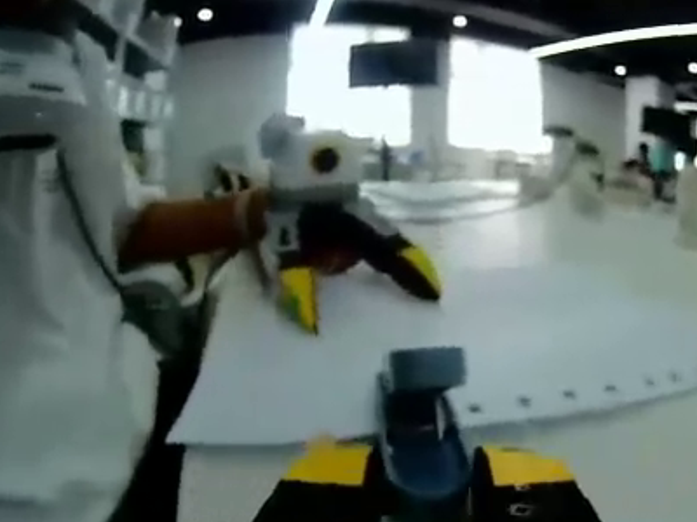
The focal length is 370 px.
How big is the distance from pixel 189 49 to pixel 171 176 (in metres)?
1.632

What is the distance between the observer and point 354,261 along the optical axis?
0.328 metres

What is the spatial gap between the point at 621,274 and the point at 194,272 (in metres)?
0.854

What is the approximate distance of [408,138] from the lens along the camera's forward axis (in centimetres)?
453.2

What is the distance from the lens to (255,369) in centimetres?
19.1

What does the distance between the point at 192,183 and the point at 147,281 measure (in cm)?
412.4

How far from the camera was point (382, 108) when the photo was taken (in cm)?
441.1

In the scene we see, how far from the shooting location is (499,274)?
0.313 meters

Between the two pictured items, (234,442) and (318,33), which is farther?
(318,33)

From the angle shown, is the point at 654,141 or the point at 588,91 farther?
the point at 588,91

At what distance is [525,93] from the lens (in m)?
4.545

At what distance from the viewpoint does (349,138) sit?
0.297 metres

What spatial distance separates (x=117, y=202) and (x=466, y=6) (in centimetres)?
487.8

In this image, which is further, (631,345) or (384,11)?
(384,11)

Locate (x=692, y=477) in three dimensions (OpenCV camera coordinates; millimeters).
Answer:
(128, 85, 77)

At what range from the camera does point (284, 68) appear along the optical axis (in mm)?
4124

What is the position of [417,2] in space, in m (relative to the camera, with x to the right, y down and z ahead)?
(0.679, -3.229, 3.741)
